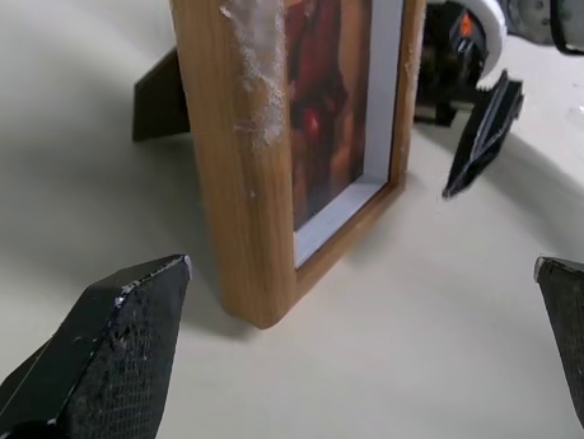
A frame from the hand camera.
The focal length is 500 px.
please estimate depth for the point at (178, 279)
About 3.8 in from the camera.
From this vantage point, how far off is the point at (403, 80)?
I'd say 8.7 in.
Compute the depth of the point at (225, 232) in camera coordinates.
6.6 in.
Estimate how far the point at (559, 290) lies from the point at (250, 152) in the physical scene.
approx 3.5 in
